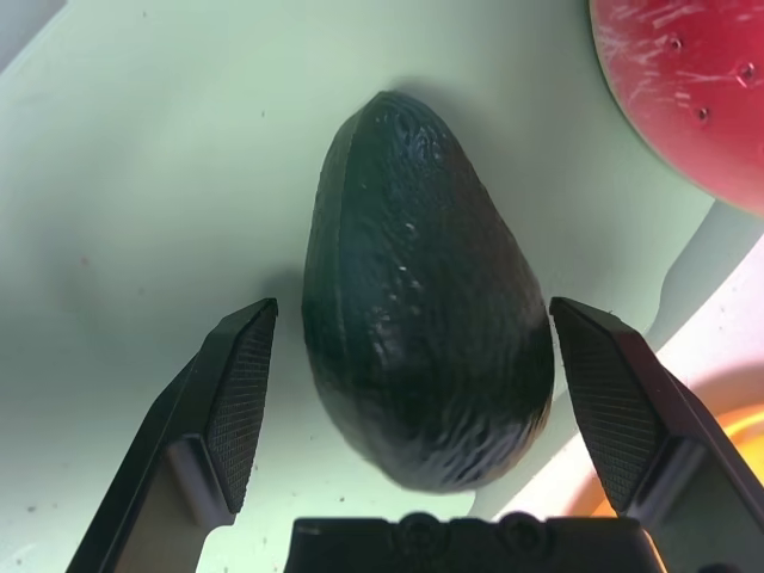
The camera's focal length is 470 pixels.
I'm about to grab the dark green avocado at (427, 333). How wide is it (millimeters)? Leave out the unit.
57
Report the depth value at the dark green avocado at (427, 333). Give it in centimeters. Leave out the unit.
10.1
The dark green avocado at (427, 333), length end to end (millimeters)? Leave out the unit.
91
